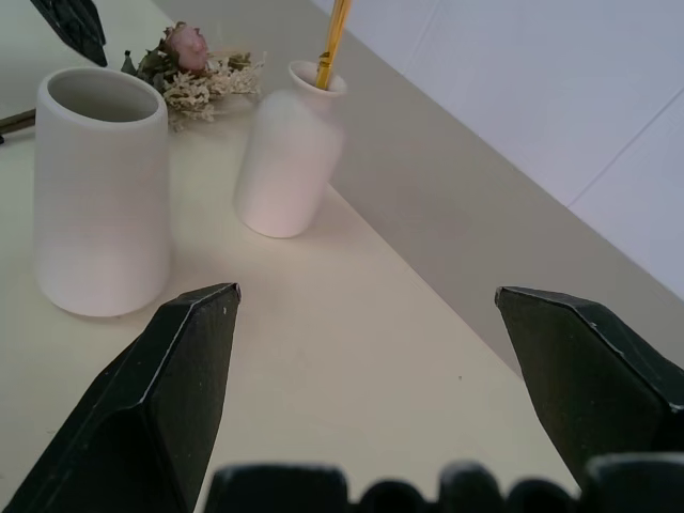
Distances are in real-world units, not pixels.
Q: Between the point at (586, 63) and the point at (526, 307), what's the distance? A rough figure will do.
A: 64 centimetres
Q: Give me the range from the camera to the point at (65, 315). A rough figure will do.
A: 27 centimetres
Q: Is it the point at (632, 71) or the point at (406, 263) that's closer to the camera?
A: the point at (406, 263)
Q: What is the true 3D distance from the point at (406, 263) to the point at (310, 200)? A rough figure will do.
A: 14 centimetres
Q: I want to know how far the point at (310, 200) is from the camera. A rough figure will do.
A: 39 centimetres
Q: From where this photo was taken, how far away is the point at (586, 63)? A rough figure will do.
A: 58 centimetres
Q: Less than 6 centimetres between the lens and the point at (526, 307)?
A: no
